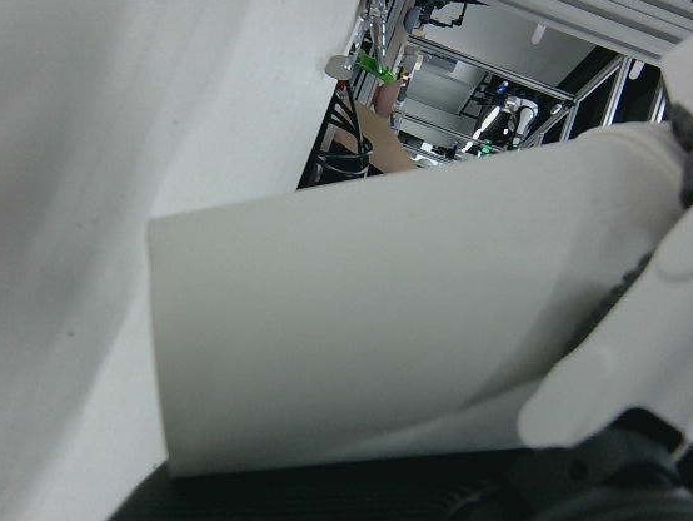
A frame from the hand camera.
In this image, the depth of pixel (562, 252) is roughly 10.4 cm.
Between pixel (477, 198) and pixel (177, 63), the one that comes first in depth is pixel (477, 198).
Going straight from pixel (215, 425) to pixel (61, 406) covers 14.1 cm.
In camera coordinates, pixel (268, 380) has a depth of 10.5 cm.
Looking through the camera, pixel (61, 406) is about 21.8 cm away.
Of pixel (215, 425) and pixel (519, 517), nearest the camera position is pixel (519, 517).
